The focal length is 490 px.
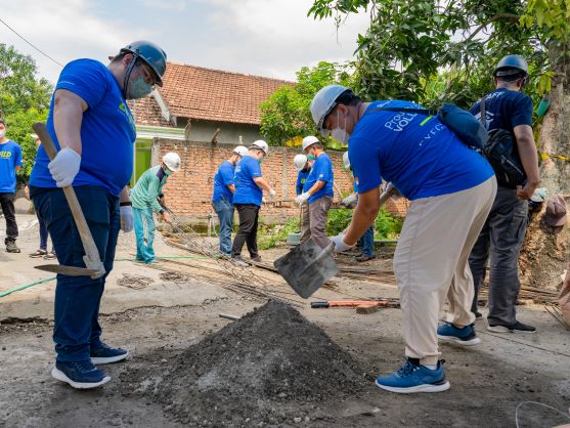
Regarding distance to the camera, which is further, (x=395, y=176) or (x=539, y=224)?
(x=539, y=224)

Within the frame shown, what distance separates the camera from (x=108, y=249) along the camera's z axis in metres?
3.23

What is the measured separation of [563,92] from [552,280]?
2.39m

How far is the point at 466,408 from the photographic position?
274 cm

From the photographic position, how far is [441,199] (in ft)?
9.32

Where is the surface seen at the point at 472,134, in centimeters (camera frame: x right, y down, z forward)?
(113, -48, 295)

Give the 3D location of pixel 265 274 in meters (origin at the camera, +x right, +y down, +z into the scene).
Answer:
(-0.31, 0.96, 7.68)

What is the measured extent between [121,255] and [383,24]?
589 cm

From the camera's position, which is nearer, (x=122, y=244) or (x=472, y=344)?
(x=472, y=344)

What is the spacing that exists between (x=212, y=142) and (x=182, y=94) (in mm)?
8428

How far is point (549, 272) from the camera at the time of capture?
241 inches

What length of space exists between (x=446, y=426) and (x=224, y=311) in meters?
3.10

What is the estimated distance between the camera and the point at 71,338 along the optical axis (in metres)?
2.83

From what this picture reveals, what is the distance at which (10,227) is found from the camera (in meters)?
7.89

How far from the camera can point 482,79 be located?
23.5ft

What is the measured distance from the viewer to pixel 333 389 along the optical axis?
289cm

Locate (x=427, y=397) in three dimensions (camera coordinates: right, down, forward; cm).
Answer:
(84, 108, 289)

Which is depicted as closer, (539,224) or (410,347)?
(410,347)

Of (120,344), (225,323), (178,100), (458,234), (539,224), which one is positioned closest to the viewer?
(458,234)

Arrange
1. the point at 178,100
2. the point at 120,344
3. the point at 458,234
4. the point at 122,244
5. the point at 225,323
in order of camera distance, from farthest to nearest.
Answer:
the point at 178,100
the point at 122,244
the point at 225,323
the point at 120,344
the point at 458,234

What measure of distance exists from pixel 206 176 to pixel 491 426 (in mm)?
12089

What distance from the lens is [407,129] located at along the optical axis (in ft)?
9.55

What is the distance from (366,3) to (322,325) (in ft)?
15.7
